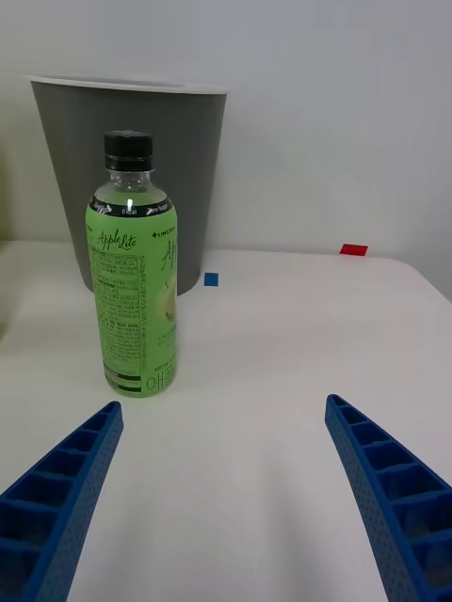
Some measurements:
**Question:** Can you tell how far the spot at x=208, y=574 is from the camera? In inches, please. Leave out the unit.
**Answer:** 8.3

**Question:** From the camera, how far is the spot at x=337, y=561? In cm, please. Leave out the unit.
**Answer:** 22.1

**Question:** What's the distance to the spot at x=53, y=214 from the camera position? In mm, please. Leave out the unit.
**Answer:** 564

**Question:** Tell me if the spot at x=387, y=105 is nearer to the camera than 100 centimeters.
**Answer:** Yes.

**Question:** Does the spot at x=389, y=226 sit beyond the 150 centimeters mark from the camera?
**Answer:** No.

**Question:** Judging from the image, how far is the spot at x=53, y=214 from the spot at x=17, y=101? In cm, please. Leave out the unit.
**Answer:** 15.6

